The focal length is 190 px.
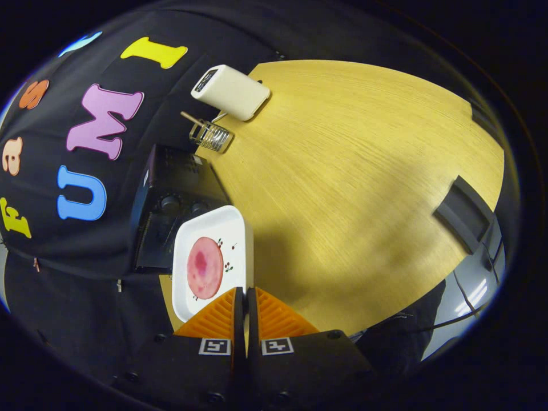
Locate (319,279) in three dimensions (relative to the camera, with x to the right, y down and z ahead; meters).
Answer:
(0.075, 0.133, 0.268)

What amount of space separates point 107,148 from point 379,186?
3.133ft

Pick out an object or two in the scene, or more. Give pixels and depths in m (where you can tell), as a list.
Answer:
- wooden desk (347,188): 0.268 m
- small wire rack (210,135)
- white square plate (212,228)
- black toaster oven (169,210): 0.320 m

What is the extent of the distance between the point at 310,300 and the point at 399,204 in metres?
0.217

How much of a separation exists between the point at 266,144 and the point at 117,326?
1.351 meters

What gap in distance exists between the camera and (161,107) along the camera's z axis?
1.950 ft

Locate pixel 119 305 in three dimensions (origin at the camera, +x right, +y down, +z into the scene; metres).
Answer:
(-0.899, 0.688, 0.666)

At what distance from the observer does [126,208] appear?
29.30 inches

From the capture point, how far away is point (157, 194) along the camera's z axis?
0.295 metres

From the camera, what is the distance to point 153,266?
0.413 metres

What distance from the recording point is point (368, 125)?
0.834ft

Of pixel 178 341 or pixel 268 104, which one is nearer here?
pixel 178 341

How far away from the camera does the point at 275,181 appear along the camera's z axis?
1.210 ft

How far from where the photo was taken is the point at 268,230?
0.359 meters

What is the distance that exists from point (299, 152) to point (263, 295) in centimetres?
29.5

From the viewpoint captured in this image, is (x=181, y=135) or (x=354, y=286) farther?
(x=181, y=135)

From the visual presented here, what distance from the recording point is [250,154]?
438mm

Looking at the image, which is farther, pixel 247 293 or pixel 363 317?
pixel 363 317
